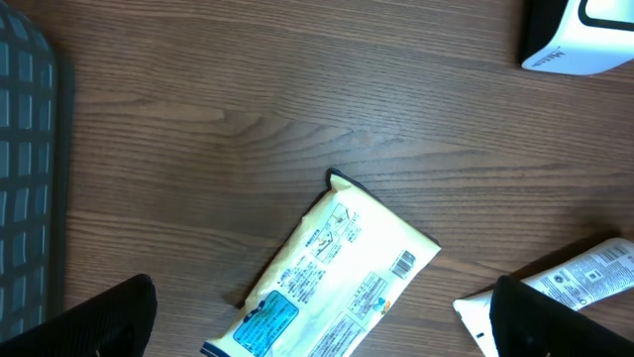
In the direction the fingers point, how far is the grey slatted basket at 36,70 ahead of the jaws (centimeters)? A rough figure will do. -> 20 centimeters
how far to strafe and how far to raise or lower to aim at the grey slatted basket at 36,70
Answer in centimeters. A rough figure will do. -> 22 centimeters to the left; 4 centimeters up
Tell me the sideways distance I'd have to cover to line up with the barcode at 403,266. Answer in centimeters. A rough figure will do. -> 8 centimeters to the right
